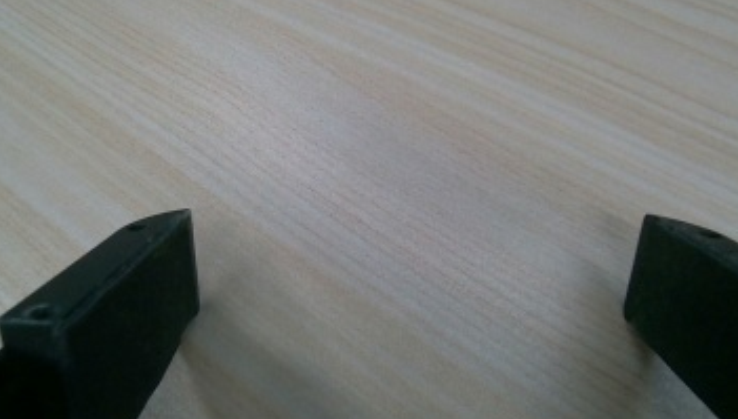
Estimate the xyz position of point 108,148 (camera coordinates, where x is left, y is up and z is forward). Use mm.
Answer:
(67, 16, 116)

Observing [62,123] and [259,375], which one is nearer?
[259,375]

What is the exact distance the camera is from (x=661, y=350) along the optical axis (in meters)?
0.08

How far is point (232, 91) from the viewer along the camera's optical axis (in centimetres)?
12.4

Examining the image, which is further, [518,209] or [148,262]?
[518,209]

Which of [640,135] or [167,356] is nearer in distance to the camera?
[167,356]

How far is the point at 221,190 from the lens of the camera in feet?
0.36

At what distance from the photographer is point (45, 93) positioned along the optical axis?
4.87 inches

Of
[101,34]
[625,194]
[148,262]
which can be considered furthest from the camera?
[101,34]

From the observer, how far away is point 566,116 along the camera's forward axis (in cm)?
12.1

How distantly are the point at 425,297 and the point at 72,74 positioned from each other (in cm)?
11.5

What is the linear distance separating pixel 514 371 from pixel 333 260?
0.04 metres

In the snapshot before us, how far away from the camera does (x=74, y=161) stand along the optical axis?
0.376 feet

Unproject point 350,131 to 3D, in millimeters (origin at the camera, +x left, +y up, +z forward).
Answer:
(5, 20, 119)

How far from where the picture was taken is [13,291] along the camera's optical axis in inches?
3.95

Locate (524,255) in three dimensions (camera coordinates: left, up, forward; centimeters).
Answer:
(-3.5, -1.0, 10.5)

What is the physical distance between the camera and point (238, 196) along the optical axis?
0.11 metres

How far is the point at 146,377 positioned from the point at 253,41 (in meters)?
0.10

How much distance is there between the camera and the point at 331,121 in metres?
0.12

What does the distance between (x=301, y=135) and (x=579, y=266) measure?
0.242ft

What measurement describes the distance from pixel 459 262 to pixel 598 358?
34 mm

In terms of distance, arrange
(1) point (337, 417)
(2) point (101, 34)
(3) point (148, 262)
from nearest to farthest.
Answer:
(3) point (148, 262), (1) point (337, 417), (2) point (101, 34)
